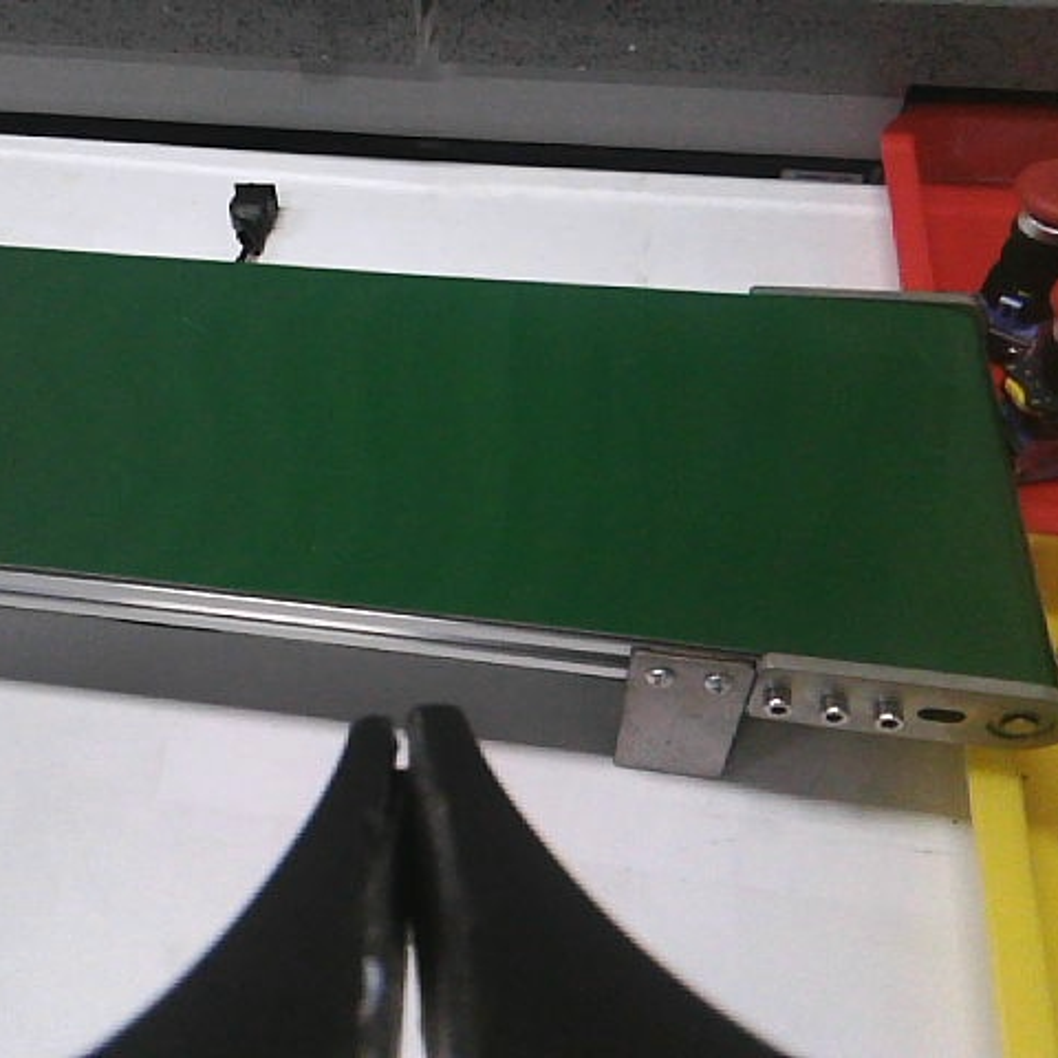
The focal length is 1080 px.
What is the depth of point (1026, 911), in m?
0.283
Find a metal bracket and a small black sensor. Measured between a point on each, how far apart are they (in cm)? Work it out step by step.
Metal bracket: at (684, 706), depth ≈ 31.2 cm
Small black sensor: at (252, 214), depth ≈ 53.2 cm
Difference across the image ≈ 25.5 cm
Depth difference = 53.2 − 31.2 = 22.0 cm
Total distance = √(difference across the image² + depth difference²) = √(25.5² + 22.0²) = 33.7 cm
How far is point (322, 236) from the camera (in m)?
0.535
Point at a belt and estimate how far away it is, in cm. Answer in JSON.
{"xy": [362, 444], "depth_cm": 35.1}
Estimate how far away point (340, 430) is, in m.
0.355
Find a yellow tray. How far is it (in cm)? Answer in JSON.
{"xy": [1045, 880], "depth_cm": 31.3}
